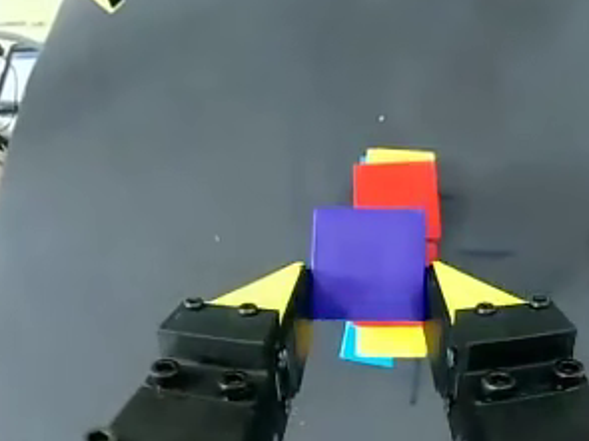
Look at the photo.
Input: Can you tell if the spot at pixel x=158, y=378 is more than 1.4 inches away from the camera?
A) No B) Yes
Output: B)
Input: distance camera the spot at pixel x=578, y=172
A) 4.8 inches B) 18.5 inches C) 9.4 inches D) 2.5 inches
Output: C)
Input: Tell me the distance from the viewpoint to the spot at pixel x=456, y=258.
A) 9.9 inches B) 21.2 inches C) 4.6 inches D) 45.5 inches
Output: A)
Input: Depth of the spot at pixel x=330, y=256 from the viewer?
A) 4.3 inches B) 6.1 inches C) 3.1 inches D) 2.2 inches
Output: A)
